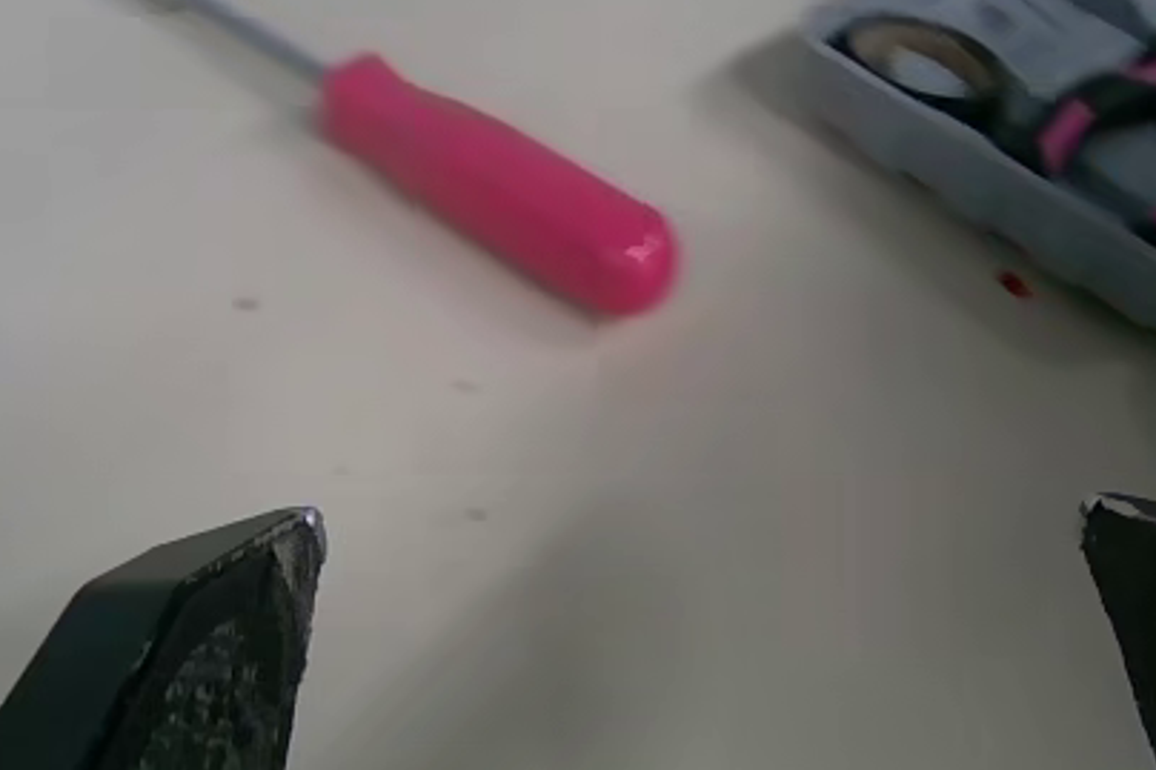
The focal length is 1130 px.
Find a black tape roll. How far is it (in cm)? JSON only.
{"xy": [874, 41], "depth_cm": 26.8}
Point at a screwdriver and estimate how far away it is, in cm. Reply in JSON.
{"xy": [556, 221], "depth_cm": 21.3}
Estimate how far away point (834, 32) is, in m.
0.267
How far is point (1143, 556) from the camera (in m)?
0.094
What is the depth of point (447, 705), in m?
0.163
